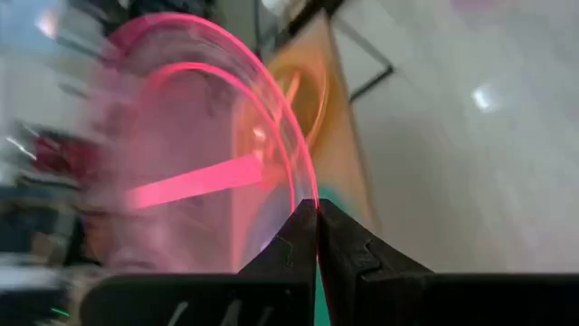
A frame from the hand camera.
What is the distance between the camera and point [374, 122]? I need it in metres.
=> 0.430 metres.
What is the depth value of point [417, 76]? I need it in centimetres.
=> 39.1 centimetres.
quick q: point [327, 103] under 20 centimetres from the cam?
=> No.
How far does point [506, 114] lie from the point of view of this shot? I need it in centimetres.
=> 30.1 centimetres.
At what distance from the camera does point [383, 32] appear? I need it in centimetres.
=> 45.4 centimetres.
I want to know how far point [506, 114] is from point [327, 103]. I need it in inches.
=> 7.4 inches.
